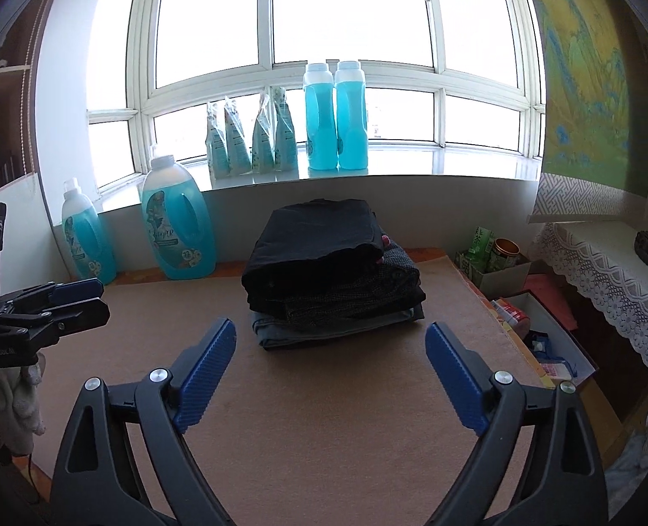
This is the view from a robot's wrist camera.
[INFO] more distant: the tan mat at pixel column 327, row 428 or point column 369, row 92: Point column 369, row 92.
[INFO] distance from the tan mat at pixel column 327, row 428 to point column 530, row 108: 73.8in.
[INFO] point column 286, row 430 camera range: 8.8in.
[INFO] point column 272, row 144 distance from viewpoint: 24.0in.
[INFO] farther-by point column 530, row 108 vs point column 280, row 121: 17.3in.
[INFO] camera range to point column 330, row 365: 11.8in.
